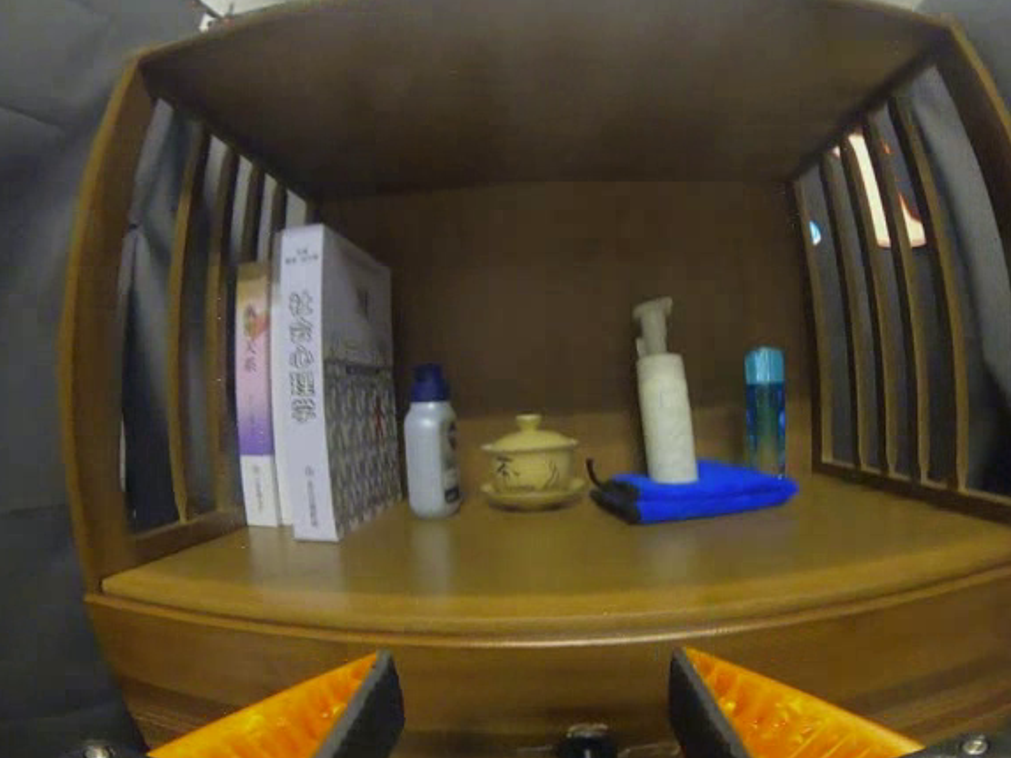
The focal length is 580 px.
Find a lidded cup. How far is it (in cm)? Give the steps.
Position in the image: (531, 459)
Edges: (487, 454), (574, 454)
Size in pixels = 574 - 487 = 87 px
Actual size ≈ 6.8 cm
Depth = focal length × actual size / size in pixels = 580 × 6.8 / 87 = 45.3 cm
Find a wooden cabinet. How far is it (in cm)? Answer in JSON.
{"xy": [553, 676], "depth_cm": 22.2}
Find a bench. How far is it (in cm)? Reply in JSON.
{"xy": [570, 559], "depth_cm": 32.1}
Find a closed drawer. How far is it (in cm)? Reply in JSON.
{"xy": [482, 721], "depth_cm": 22.2}
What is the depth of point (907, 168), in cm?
31.9
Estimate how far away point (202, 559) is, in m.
0.31
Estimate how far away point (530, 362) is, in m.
0.57
